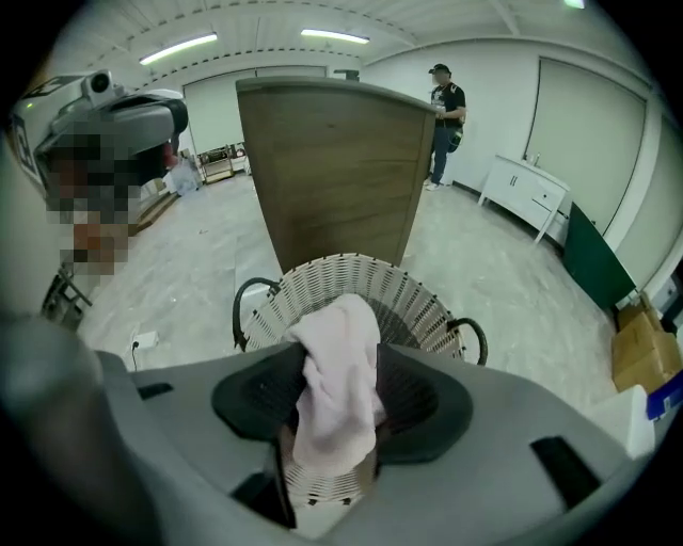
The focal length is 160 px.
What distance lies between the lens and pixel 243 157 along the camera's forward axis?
328.6 centimetres

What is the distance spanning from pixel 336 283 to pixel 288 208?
0.768ft

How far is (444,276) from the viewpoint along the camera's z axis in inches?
35.00

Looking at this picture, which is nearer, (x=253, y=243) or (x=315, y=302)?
(x=315, y=302)

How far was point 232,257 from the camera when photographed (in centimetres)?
102.2

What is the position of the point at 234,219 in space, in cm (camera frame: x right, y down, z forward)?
(-111.1, -50.4, 146.1)

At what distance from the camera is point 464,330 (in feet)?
2.11

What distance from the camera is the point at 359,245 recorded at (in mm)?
488

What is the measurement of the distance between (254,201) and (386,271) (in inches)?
80.34

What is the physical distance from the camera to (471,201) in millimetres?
1941

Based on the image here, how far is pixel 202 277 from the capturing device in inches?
34.58

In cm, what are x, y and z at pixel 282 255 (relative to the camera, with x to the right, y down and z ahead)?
(-14.3, -2.9, 37.8)

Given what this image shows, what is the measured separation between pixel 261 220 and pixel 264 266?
0.68 metres

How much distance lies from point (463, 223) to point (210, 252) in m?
2.35

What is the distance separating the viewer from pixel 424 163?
1.315ft

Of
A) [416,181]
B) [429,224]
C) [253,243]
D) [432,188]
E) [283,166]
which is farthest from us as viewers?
[432,188]

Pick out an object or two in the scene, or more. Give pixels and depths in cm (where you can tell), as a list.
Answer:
- cloth (336, 374)
- basket (352, 268): 42.9 cm

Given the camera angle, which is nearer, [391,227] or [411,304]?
[411,304]
